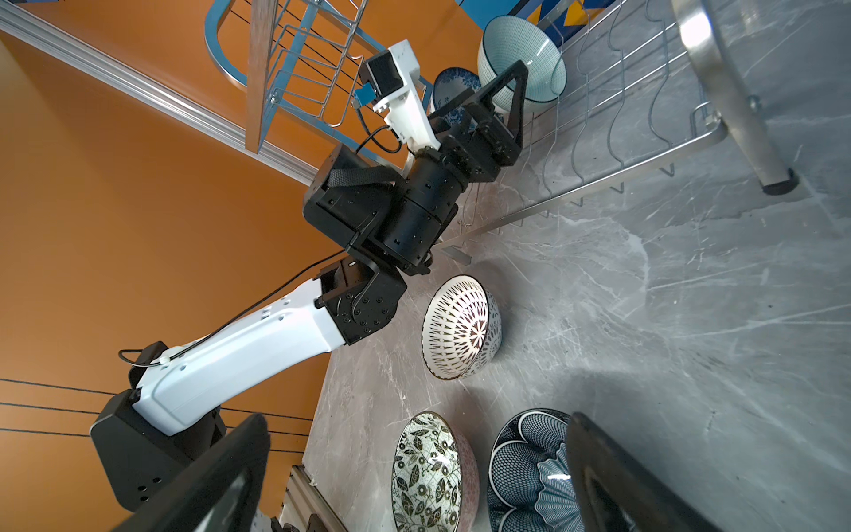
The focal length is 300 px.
(1) fingers to the leaf-patterned bowl at pixel (435, 471) how far
Solution: about 0.316 meters
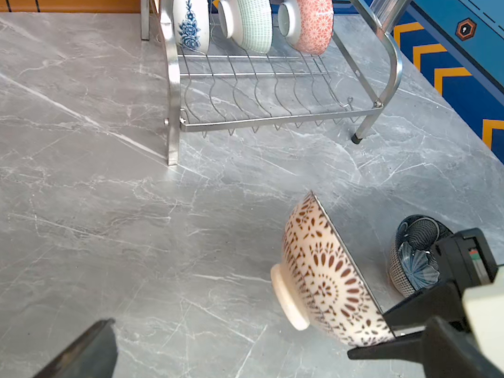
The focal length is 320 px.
(2) fingers to the leaf-patterned bowl at pixel (323, 294) how far
Solution: about 0.114 meters
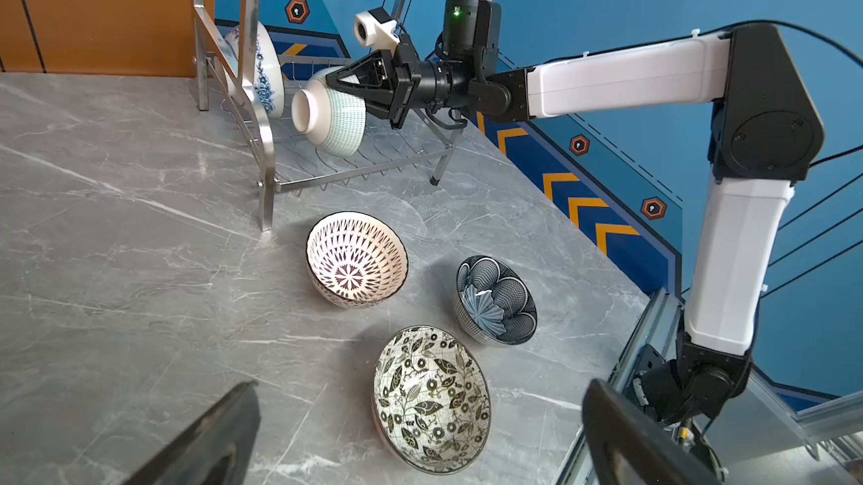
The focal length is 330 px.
(3) fingers to the black-and-white leaf-patterned bowl at pixel (432, 398) how far
Solution: about 0.281 meters
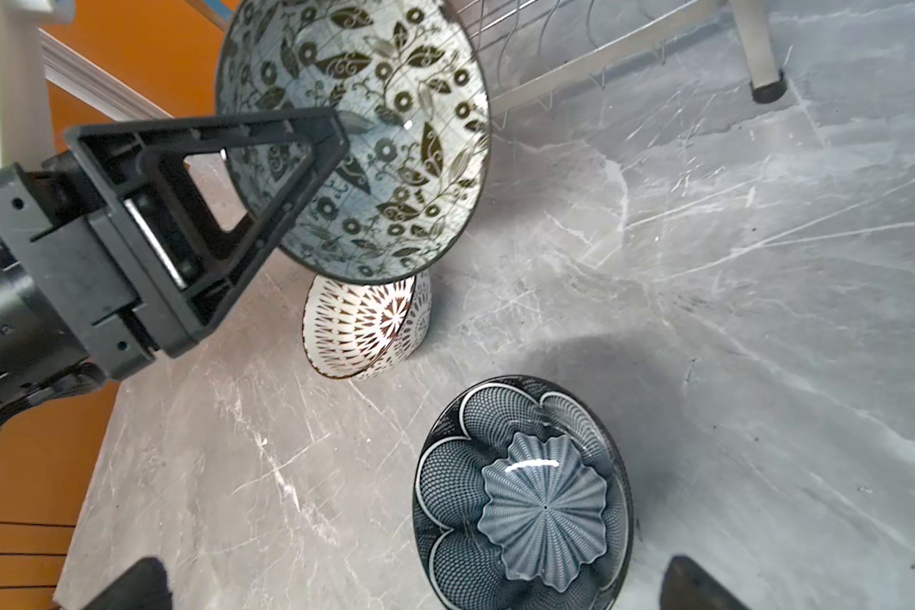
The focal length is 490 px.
(4) fingers to the leaf-patterned bowl at pixel (348, 34) how far
Solution: about 0.193 meters
